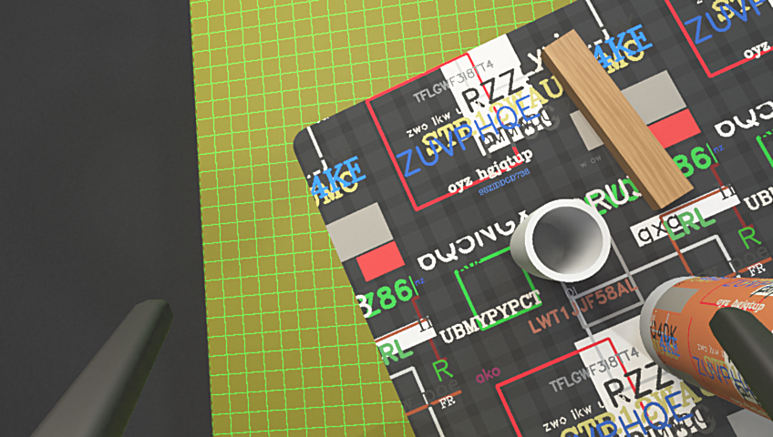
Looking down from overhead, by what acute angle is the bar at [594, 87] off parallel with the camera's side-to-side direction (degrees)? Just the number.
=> 58
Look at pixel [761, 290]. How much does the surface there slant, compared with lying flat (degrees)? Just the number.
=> 90
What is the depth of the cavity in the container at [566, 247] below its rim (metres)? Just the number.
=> 0.061
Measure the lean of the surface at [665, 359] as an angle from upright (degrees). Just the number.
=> 0
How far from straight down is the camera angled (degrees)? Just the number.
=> 8
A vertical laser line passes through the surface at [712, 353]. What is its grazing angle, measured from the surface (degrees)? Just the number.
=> 0
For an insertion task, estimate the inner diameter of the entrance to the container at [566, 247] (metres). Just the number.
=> 0.033
